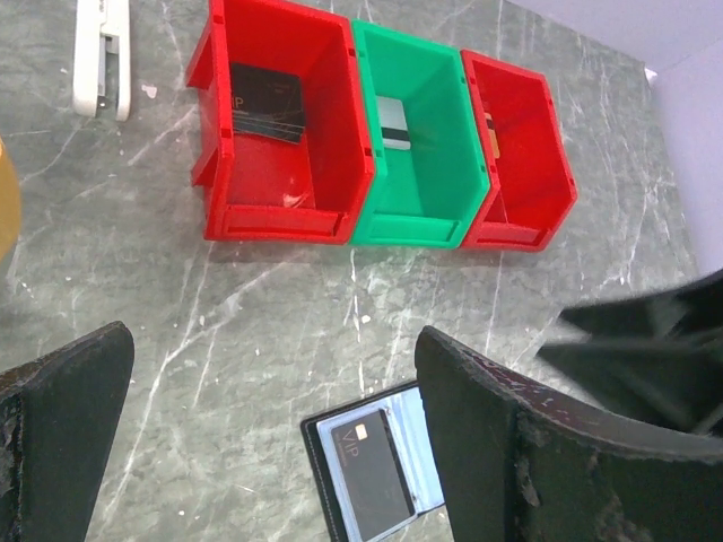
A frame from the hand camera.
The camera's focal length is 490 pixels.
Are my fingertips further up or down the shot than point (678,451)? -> Up
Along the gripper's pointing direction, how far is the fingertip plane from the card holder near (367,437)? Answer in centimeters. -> 6.3 cm
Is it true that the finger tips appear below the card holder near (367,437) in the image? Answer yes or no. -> No
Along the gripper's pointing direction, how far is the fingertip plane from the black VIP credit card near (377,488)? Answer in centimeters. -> 2.9 cm
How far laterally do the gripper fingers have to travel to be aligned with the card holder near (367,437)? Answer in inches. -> 2.6 in to the right
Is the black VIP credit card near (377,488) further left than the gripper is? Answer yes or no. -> No
